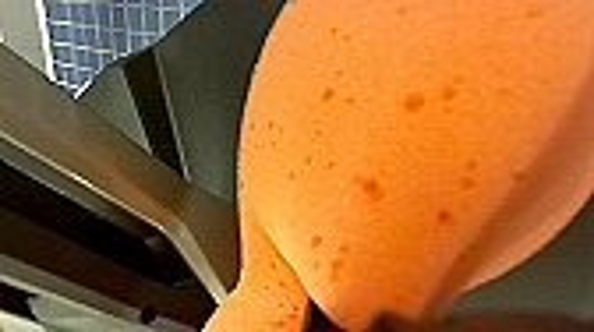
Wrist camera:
distance camera to point (86,146) (millimeters): 139
point (238,100)–point (238,111) distance (millimeters): 11
sensor-to-point (238,100) distance (millimeters): 327
